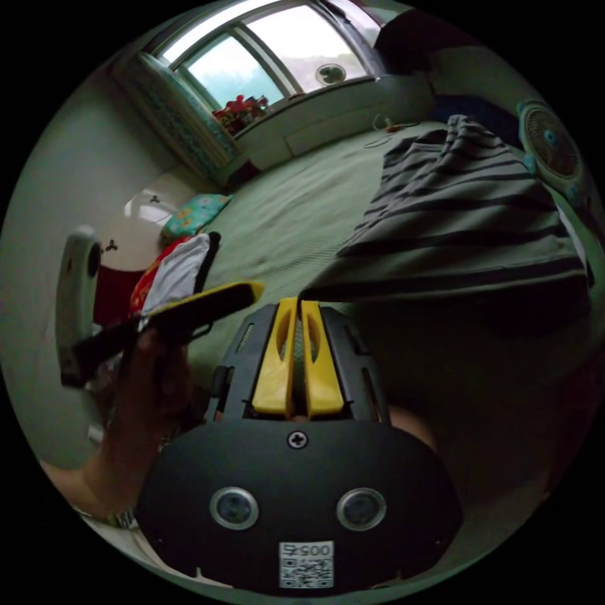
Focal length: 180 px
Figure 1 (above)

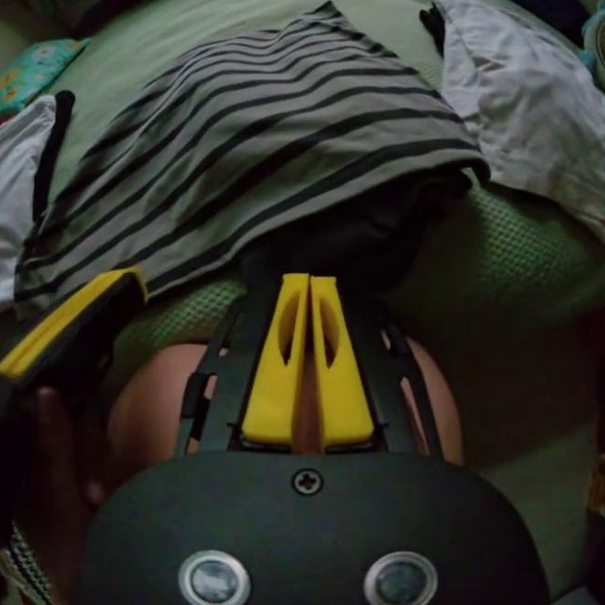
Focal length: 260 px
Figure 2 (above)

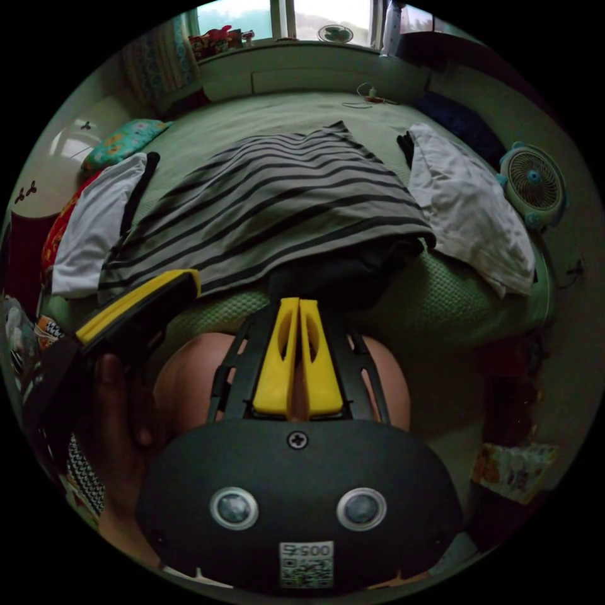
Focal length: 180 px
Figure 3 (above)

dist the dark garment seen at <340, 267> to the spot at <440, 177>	10.9 in
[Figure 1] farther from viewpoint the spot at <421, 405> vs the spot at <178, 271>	the spot at <178, 271>
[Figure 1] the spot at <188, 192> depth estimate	57.0 in
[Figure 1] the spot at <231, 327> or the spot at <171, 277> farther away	the spot at <171, 277>
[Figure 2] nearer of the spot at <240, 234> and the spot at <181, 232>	the spot at <240, 234>
